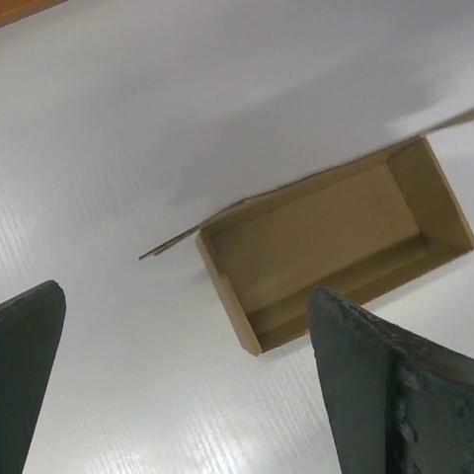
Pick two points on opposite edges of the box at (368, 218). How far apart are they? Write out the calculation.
Actual size ~ 10.6 cm
Endpoints: (341, 164), (401, 284)
Size in pixels = sqrt((401 - 341)**2 + (284 - 164)**2) = 134 px
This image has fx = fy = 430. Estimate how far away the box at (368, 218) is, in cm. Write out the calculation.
Depth = focal length * actual size / size in pixels = 430 * 10.6 / 134 = 34.0 cm
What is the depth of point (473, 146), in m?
0.366
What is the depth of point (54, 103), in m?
0.341
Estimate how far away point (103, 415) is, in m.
0.317
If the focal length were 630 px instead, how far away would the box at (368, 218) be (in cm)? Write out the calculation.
Depth = focal length * actual size / size in pixels = 630 * 10.6 / 134 = 49.8 cm
